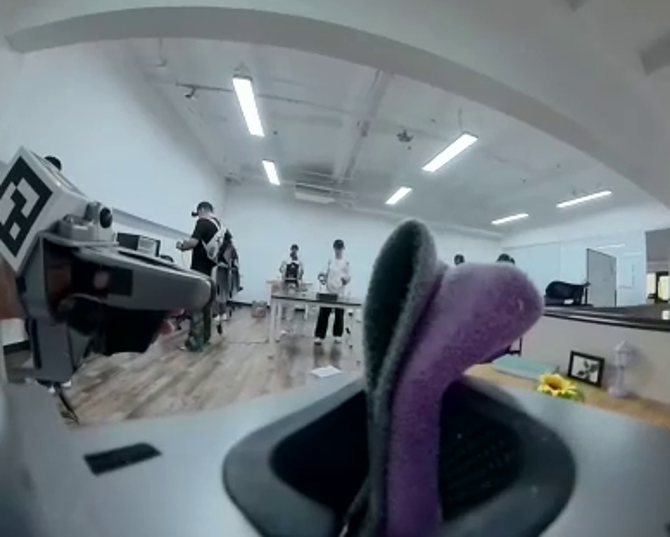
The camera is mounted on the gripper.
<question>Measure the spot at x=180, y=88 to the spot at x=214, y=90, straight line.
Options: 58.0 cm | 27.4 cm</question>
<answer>58.0 cm</answer>
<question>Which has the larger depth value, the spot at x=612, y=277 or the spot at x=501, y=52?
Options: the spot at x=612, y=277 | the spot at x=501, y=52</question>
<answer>the spot at x=612, y=277</answer>
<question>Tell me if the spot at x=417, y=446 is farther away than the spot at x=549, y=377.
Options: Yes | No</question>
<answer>No</answer>
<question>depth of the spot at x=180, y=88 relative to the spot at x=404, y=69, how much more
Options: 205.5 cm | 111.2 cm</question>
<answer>205.5 cm</answer>
